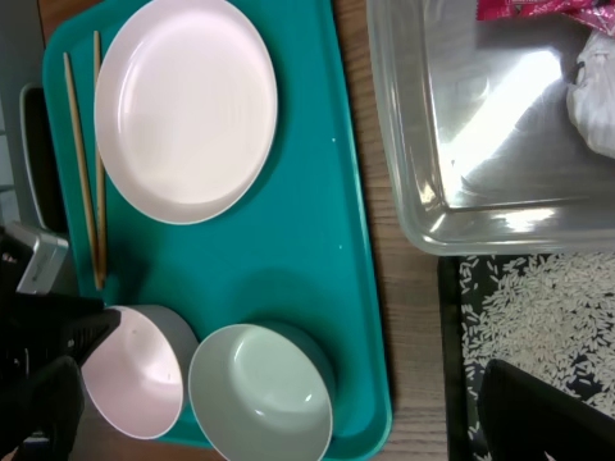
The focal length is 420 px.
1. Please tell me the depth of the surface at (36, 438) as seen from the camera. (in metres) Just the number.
0.076
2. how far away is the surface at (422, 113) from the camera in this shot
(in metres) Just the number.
0.281
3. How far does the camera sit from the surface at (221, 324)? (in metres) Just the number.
0.364
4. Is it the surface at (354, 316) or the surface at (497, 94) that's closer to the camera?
surface at (497, 94)
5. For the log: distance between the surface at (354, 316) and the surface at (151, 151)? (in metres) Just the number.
0.228
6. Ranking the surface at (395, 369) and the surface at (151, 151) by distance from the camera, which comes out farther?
surface at (151, 151)
